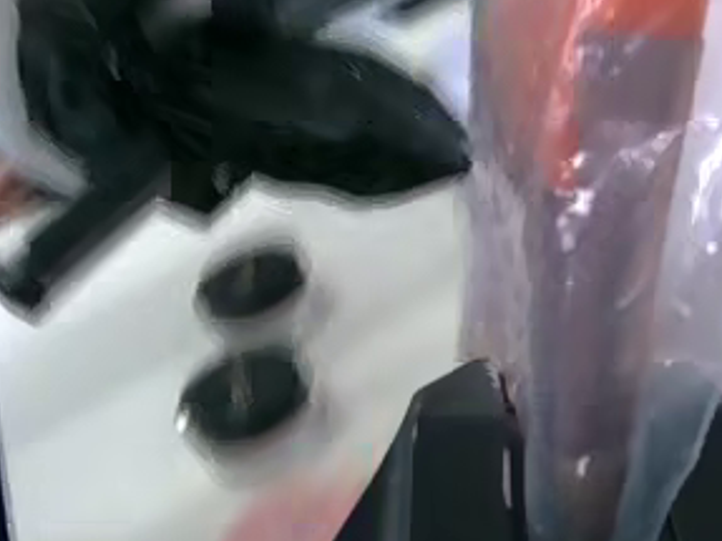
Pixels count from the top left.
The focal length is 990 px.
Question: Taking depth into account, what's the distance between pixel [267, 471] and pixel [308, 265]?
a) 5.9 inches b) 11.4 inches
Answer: a

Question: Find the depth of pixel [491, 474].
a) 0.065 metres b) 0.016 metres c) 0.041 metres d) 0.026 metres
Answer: a

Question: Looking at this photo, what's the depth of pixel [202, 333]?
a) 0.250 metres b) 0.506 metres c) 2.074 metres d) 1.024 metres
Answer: b

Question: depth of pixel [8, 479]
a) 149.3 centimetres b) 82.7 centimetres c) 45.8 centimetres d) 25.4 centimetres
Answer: c

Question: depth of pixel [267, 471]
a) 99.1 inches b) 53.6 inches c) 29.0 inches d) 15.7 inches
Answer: d

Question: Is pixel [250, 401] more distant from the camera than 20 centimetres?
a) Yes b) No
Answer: a

